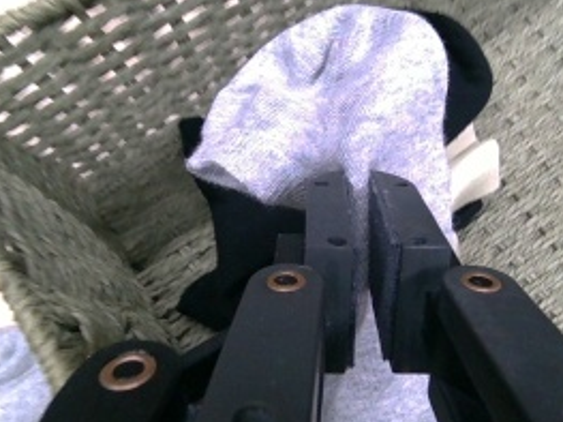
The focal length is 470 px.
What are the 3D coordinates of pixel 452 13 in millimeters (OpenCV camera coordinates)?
(100, -115, 261)

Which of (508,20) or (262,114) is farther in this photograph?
(508,20)

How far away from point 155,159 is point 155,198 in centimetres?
2.0

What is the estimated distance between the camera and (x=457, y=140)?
21.7 centimetres

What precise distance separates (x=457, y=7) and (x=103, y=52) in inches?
7.82

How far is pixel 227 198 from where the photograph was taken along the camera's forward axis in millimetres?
226

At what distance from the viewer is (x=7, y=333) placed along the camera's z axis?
0.242 meters

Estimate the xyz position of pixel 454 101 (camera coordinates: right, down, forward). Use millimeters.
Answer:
(81, -51, 209)

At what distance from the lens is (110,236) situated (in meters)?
0.228

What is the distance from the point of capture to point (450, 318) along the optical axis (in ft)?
0.231

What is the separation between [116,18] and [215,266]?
120mm

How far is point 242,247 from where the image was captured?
212 mm

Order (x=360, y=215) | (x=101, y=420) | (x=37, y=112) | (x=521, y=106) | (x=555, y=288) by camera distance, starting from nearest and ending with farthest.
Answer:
(x=101, y=420) → (x=360, y=215) → (x=37, y=112) → (x=555, y=288) → (x=521, y=106)

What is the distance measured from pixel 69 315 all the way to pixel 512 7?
0.904 feet

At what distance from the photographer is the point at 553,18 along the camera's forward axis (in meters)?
0.257

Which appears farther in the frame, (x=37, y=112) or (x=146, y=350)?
(x=37, y=112)

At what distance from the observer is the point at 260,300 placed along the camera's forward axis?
0.235 feet

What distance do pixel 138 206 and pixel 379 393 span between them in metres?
0.167

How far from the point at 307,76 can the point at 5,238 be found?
9.6 cm

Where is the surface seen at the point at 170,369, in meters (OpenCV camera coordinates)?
(-0.015, 0.021, 0.063)

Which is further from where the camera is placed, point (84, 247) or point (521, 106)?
point (521, 106)

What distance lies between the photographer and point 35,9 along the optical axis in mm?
144

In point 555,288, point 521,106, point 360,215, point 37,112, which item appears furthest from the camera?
point 521,106
